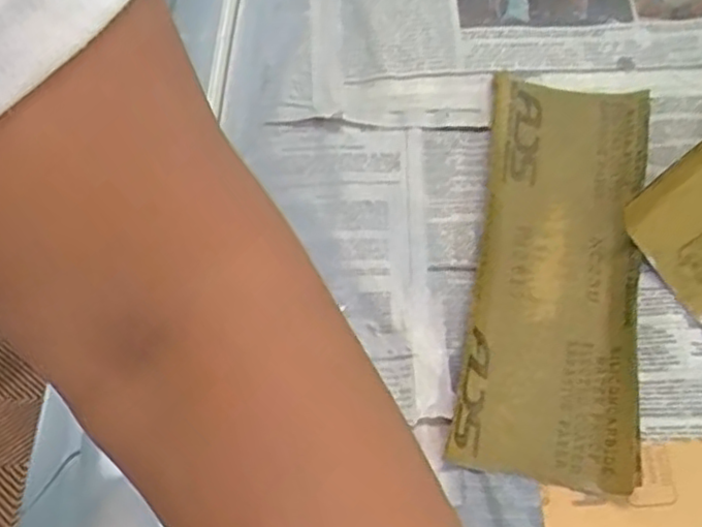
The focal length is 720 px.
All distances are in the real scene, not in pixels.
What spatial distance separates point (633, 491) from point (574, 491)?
0.027 m

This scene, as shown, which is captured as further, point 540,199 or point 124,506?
point 540,199

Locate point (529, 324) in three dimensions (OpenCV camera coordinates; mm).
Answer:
(93, 32, 380)

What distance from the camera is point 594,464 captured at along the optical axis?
34.8cm

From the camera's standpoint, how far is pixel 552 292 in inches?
15.26

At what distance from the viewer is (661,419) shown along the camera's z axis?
14.10 inches

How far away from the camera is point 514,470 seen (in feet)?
1.163

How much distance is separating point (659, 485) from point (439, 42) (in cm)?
28.2

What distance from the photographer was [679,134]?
0.422 meters

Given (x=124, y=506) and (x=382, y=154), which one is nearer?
(x=124, y=506)

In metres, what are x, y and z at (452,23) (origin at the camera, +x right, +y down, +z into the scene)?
(0.065, -0.152, 0.459)

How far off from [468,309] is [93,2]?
25.1 centimetres

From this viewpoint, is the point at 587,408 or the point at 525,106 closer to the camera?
the point at 587,408

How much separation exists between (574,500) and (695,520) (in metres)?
0.054

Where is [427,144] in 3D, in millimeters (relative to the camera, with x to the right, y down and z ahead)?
(45, -70, 425)

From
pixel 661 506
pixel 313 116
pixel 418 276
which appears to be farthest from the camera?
pixel 313 116

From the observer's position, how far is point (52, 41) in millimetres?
173

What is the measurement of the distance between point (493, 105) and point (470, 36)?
2.10 inches

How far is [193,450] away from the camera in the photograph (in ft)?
0.647

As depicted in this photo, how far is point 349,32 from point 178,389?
1.063 feet

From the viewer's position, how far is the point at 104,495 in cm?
35.6

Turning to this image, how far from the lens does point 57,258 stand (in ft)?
0.606

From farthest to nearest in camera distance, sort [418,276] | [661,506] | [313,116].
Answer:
[313,116] → [418,276] → [661,506]
